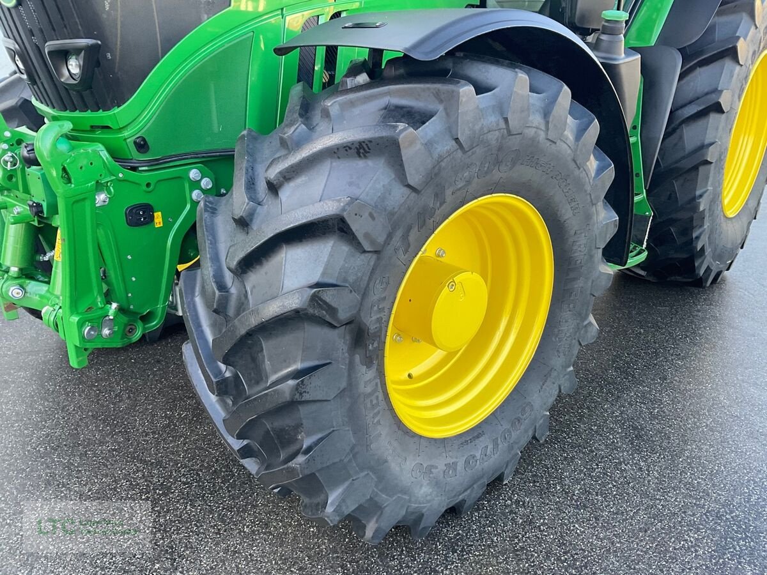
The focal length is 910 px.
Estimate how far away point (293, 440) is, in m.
2.572
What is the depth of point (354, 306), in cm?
249.6
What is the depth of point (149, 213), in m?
3.064
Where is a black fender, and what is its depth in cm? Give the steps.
Pixel: (511, 45)
Endpoints: (330, 20), (627, 134)
Size in the image = √((627 - 330)² + (134 - 20)²) = 318 px
Actual size ≈ 102.4 cm
Depth = focal length · actual size / size in the image = 910 · 102.4 / 318 = 293.0 cm
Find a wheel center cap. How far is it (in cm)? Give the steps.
Pixel: (441, 304)
Endpoints: (429, 256), (455, 350)
Size in the image = √((455 - 429)² + (350 - 256)²) = 98 px
Actual size ≈ 31.5 cm
Depth = focal length · actual size / size in the image = 910 · 31.5 / 98 = 292.5 cm
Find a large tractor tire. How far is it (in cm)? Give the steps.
Pixel: (399, 285)
Endpoints: (288, 492), (522, 66)
Size in the image = √((522 - 288)² + (492 - 66)²) = 486 px
Actual size ≈ 143.9 cm
Depth = focal length · actual size / size in the image = 910 · 143.9 / 486 = 269.4 cm
